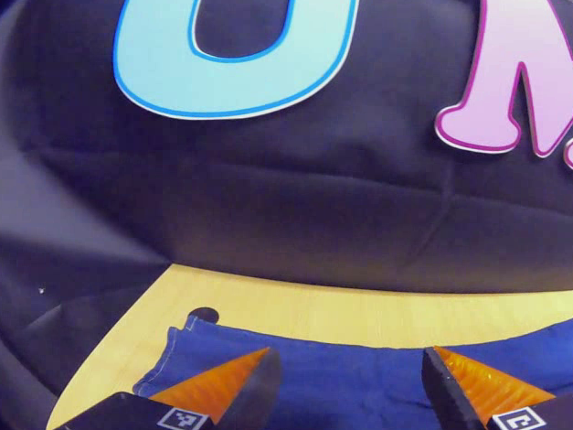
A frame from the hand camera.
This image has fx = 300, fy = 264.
Find the depth of the spot at x=226, y=245.
A: 0.143 m
B: 0.468 m
C: 0.259 m
D: 0.846 m
B: 0.468 m
Please estimate how far the spot at x=335, y=376 lies from the spot at x=260, y=391.
A: 0.270 m
B: 0.185 m
A: 0.270 m
Estimate the distance from the camera to the spot at x=260, y=391.
A: 0.054 m
B: 0.079 m
C: 0.037 m
D: 0.115 m
D: 0.115 m
